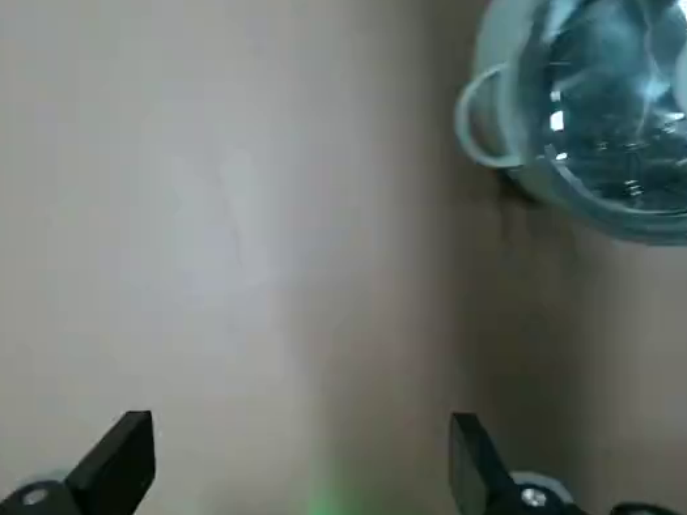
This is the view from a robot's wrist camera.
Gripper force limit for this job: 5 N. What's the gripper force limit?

The gripper force limit is 5 N.

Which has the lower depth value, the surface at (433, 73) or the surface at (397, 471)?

The surface at (433, 73)

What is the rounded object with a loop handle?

A pot with a lid

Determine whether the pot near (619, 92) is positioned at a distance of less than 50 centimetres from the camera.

Yes

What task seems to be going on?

Possibly reaching toward cookware

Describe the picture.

Two black gripper fingers reach over a plain, pale surface, with a light-coloured pot with a clear lid at the upper right.

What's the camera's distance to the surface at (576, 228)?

Roughly 50.8 centimetres

